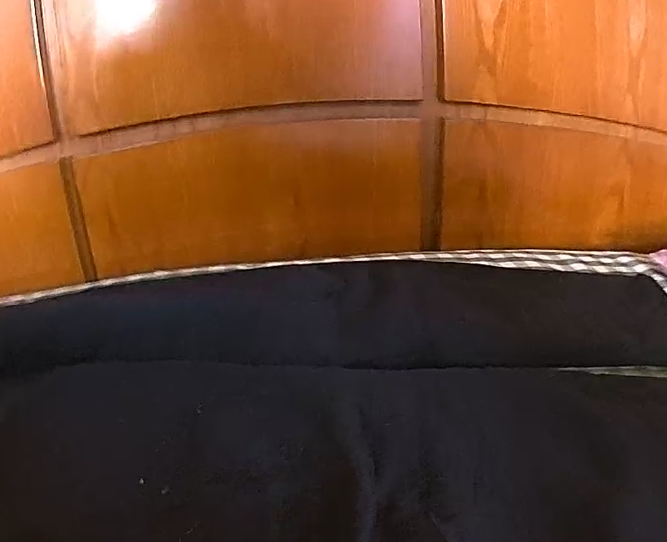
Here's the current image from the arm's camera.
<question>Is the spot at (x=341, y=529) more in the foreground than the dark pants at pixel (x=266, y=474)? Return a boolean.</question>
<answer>True</answer>
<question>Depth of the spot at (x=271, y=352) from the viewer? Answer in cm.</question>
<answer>32.1</answer>
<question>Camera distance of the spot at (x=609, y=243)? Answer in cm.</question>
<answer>61.5</answer>
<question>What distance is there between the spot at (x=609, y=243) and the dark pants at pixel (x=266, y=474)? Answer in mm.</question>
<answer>573</answer>
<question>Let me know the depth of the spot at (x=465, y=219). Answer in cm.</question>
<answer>58.2</answer>
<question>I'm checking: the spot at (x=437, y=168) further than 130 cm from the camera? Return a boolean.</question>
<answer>False</answer>
